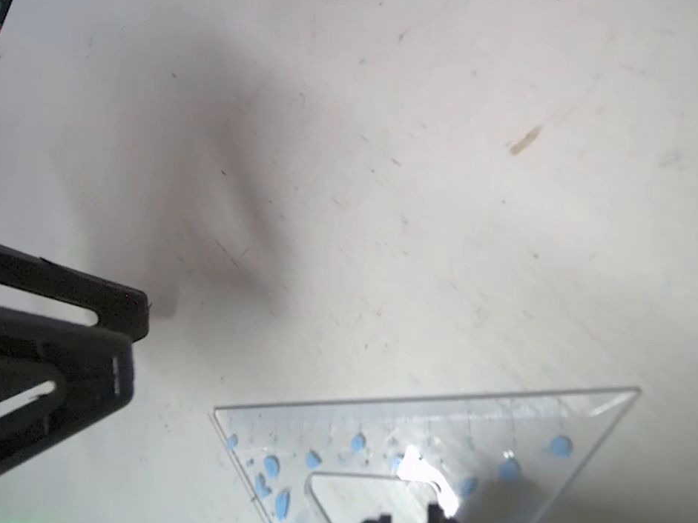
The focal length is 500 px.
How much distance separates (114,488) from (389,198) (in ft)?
0.454

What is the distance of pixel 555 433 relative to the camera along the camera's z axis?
9.2cm

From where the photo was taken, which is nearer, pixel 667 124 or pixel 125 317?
pixel 667 124

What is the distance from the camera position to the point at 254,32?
17.2 centimetres

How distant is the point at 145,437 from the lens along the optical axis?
17.5cm

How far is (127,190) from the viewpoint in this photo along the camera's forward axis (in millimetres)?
209

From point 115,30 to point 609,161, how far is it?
23.9cm

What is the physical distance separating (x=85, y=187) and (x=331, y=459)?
17.5 cm

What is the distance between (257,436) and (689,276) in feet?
0.368

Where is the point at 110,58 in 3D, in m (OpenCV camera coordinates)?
(-0.109, -0.089, 0.245)

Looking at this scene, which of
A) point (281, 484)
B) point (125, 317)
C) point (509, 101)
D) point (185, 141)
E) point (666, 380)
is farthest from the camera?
point (185, 141)

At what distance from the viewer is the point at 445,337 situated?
10.9 centimetres

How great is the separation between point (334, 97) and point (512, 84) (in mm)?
53

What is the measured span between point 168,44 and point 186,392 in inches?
5.17

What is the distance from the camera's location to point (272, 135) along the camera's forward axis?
0.157m

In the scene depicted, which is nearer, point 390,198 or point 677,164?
point 677,164

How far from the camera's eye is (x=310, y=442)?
130 millimetres

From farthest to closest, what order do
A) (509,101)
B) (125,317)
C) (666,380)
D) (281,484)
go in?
1. (125,317)
2. (281,484)
3. (509,101)
4. (666,380)

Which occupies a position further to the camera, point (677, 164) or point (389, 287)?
point (389, 287)

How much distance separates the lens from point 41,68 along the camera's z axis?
0.311m

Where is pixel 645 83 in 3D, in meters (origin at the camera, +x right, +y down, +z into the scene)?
(0.056, -0.032, 0.089)

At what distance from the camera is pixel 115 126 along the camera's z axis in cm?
22.8

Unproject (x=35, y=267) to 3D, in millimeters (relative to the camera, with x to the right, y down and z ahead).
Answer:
(-85, 2, 147)
